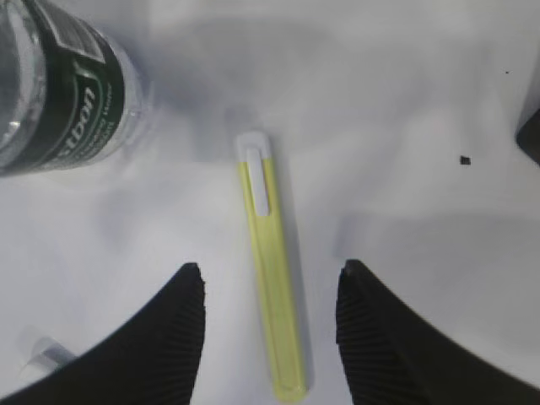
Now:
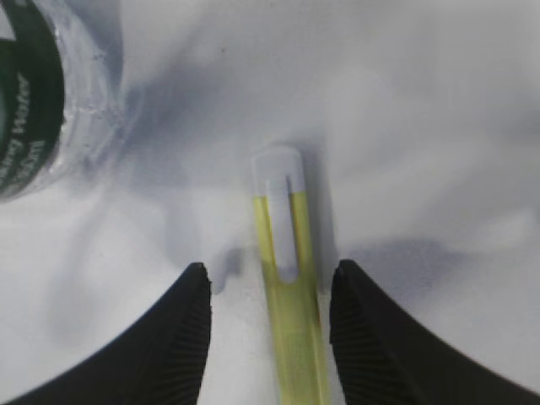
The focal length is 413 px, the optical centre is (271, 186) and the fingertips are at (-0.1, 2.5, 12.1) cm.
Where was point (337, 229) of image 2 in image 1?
[295, 191]
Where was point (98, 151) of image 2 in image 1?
[133, 139]
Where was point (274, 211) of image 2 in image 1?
[252, 170]
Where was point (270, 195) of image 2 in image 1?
[249, 160]
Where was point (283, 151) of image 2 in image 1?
[256, 133]
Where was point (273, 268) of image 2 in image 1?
[252, 211]
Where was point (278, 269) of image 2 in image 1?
[255, 209]
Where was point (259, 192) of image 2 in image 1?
[241, 159]
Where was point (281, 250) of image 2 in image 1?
[257, 195]
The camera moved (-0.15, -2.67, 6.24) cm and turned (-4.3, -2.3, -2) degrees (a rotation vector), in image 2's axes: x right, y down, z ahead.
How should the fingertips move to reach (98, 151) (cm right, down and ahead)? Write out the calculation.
Same point in image 1: (133, 139)
Lens distortion: small
With the camera's turn undone = (133, 139) rotated by (4.3, 2.3, 2) degrees = (152, 104)
Parallax in x = 152 − 98 = 54 px
Pixels from centre = 152 − 271 = -119 px
Depth = (focal length × move right − pixels from centre × move ahead) / parallax = (413 × (-0.15) − (-119) × 6.24) / 54 = (-61.95 − (-742.56)) / 54 = 680.61 / 54 = 12.6 cm
Right of the camera = (x − centre x) × depth / focal length = (98 − 271) × 12.6 / 413 = -5.3 cm
Down from the camera = (y − centre y) × depth / focal length = (151 − 186) × 12.6 / 413 = -1.1 cm
Offset = (right, down, depth) − fingertips = (-5.3, -1.1, 12.6) − (-0.1, 2.5, 12.1) = (-5.2, -3.6, 0.5) cm
Between the fingers? no
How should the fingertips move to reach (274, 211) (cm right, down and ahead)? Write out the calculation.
Same point in image 1: (252, 170)
Lens distortion: small
With the camera's turn undone = (252, 170) rotated by (4.3, 2.3, 2) degrees = (270, 138)
Parallax in y = 138 − 211 = -73 px
Pixels from centre = 138 − 186 = -48 px
Depth = (focal length × move down − pixels from centre × move ahead) / parallax = (413 × (-2.67) − (-48) × 6.24) / (-73) = (-1102.71 − (-299.52)) / (-73) = -803.19 / (-73) = 11.0 cm
Right of the camera = (x − centre x) × depth / focal length = (274 − 271) × 11.0 / 413 = 0.1 cm
Down from the camera = (y − centre y) × depth / focal length = (211 − 186) × 11.0 / 413 = 0.7 cm
Offset = (right, down, depth) − fingertips = (0.1, 0.7, 11.0) − (-0.1, 2.5, 12.1) = (0.2, -1.8, -1.1) cm
Between the fingers? no
